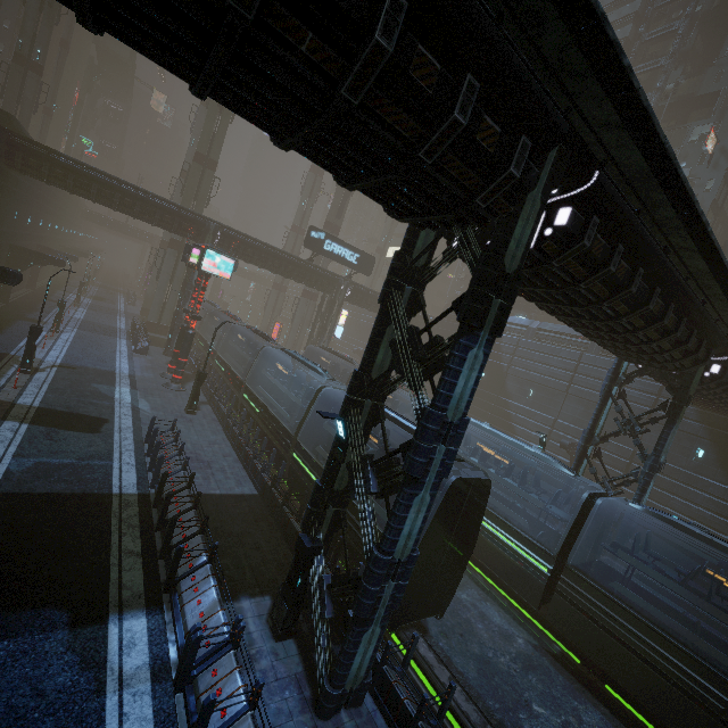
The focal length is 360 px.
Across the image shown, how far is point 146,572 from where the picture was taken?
9.34 meters

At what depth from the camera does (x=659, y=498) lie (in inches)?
975

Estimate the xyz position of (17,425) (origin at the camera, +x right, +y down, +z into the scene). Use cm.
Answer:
(-1309, 234, 1376)

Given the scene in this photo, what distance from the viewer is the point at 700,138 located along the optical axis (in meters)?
38.3

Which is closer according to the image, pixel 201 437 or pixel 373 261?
pixel 201 437

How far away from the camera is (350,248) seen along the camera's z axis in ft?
115

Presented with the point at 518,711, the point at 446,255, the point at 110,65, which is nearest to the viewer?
the point at 446,255

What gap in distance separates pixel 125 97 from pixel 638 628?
111 metres

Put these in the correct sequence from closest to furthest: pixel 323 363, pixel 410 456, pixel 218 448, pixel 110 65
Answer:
pixel 410 456, pixel 218 448, pixel 323 363, pixel 110 65

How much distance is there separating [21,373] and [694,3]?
228 feet

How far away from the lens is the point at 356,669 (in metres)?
7.45

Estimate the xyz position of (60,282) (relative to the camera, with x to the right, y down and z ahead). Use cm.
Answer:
(-4307, -1156, 5172)

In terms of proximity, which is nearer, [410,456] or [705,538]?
[410,456]

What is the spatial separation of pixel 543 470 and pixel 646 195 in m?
28.7

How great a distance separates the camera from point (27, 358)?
18266 mm

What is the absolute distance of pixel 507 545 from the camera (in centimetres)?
1467

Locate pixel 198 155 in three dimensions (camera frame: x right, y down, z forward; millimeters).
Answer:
(-16752, -21128, 36844)

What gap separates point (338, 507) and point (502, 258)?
7141 mm

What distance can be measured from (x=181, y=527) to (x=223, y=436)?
9.59 meters

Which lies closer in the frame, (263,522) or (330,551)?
(330,551)

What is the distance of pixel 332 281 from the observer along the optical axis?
3741 centimetres

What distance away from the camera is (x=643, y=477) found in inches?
587

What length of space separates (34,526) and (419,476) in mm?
10307
